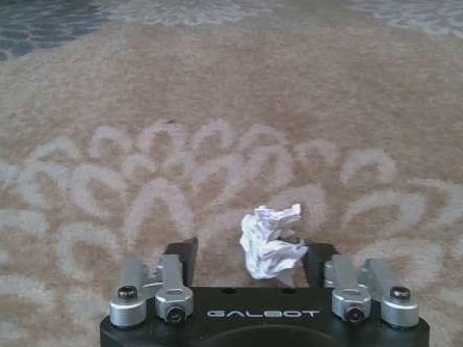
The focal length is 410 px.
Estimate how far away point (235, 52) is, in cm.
49.9
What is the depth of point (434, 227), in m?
0.25
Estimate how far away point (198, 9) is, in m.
0.66
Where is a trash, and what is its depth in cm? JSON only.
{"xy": [272, 257], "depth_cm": 20.3}
